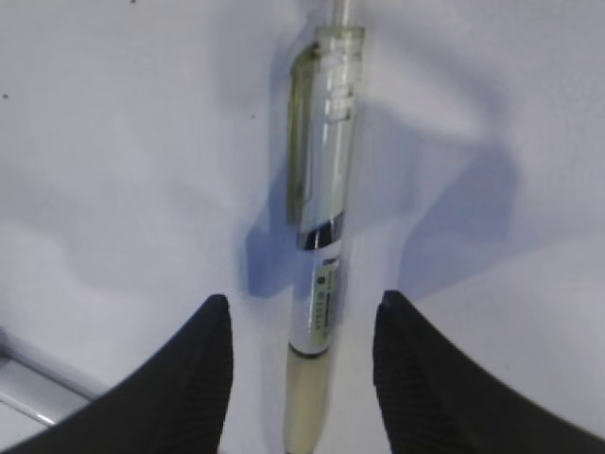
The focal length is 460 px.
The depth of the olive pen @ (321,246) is 12 centimeters.
